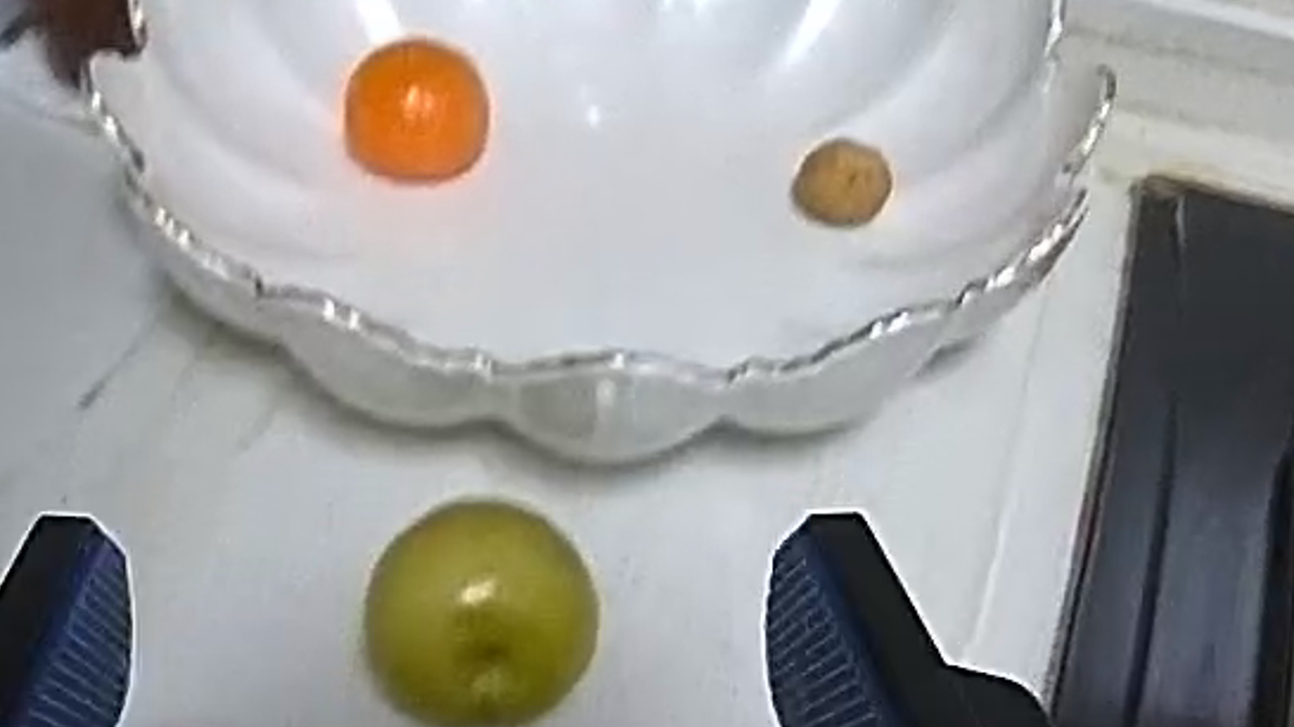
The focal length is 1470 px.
> Which direction, right or left as seen in the image, should the green fruit located at [482, 614] be nudged to get it closer to the small tan fruit located at [837, 181]?
1: left
2: right
2
> Relative to the white scalloped bowl located at [975, 39], is the camera's pointing error a rightward one?
1: yes
2: no
2
> After a 180-degree roll of the camera about its lens axis, is the small tan fruit located at [837, 181] pictured to the left or right of the small orange fruit located at [418, 110]?
1: right
2: left
2
> Suppose a robot drags the white scalloped bowl located at [975, 39] a little to the left. Relative to the image, is that toward the centre or away from the centre?
1: toward the centre
2: away from the centre
1
